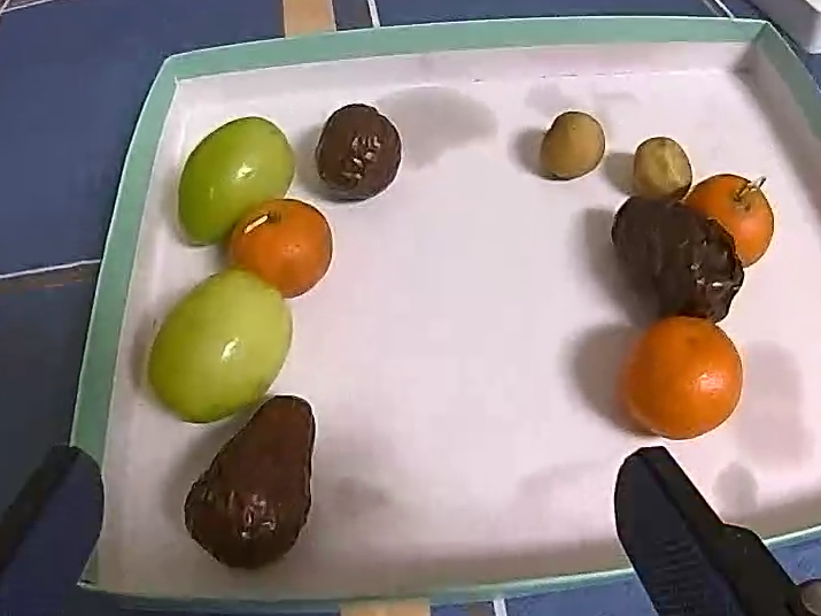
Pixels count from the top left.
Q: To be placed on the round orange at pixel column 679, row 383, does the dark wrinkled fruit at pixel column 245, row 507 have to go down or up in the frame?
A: Up.
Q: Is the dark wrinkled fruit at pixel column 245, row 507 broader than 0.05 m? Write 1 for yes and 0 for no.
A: 0
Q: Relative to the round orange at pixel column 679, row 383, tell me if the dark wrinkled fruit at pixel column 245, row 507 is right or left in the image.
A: Left.
